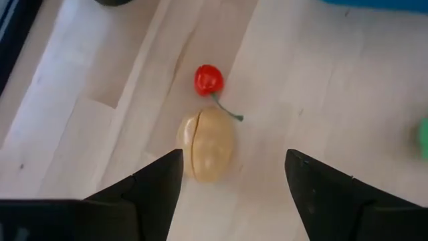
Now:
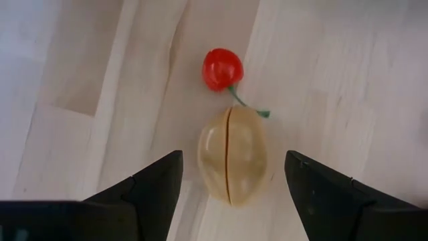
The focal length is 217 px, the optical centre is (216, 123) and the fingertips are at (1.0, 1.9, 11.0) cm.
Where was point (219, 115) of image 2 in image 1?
[196, 111]
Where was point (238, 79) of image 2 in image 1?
[219, 88]
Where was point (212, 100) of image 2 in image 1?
[199, 103]
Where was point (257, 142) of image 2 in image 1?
[222, 134]
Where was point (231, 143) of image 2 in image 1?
[199, 131]
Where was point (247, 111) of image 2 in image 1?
[218, 110]
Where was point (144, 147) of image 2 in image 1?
[146, 135]
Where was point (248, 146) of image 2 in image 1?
[212, 136]
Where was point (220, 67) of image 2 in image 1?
[205, 78]
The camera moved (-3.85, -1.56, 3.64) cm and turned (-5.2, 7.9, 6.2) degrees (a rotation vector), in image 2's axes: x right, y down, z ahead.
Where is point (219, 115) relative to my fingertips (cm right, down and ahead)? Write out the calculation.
Match in image 1: (196, 111)
Lens distortion: small
Without the rotation = (196, 111) rotated by (5.2, -7.9, -6.2) degrees = (163, 95)
Disparity in x = 163 − 219 = -56 px
Pixels from centre = 163 − 216 = -53 px
Depth = (focal length × move right − pixels from centre × move ahead) ÷ disparity = (217 × (-3.85) − (-53) × 3.64) ÷ (-56) = (-835.45 − (-192.92)) ÷ (-56) = -642.53 ÷ (-56) = 11.5 cm
Right of the camera = (x − centre x) × depth ÷ focal length = (219 − 216) × 11.5 ÷ 217 = 0.2 cm
Down from the camera = (y − centre y) × depth ÷ focal length = (115 − 123) × 11.5 ÷ 217 = -0.4 cm
From the fingertips = (right, down, depth) − fingertips = (0.2, -0.4, 11.5) − (1.0, 1.9, 11.0) = (-0.8, -2.3, 0.5) cm
Between the fingers? no
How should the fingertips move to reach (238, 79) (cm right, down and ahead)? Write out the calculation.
Match in image 1: (219, 88)
Lens distortion: small
Without the rotation = (219, 88) rotated by (5.2, -7.9, -6.2) degrees = (184, 69)
Disparity in x = 184 − 238 = -54 px
Pixels from centre = 184 − 216 = -32 px
Depth = (focal length × move right − pixels from centre × move ahead) ÷ disparity = (217 × (-3.85) − (-32) × 3.64) ÷ (-54) = (-835.45 − (-116.48)) ÷ (-54) = -718.97 ÷ (-54) = 13.3 cm
Right of the camera = (x − centre x) × depth ÷ focal length = (238 − 216) × 13.3 ÷ 217 = 1.3 cm
Down from the camera = (y − centre y) × depth ÷ focal length = (79 − 123) × 13.3 ÷ 217 = -2.7 cm
From the fingertips = (right, down, depth) − fingertips = (1.3, -2.7, 13.3) − (1.0, 1.9, 11.0) = (0.3, -4.6, 2.3) cm
Between the fingers? no
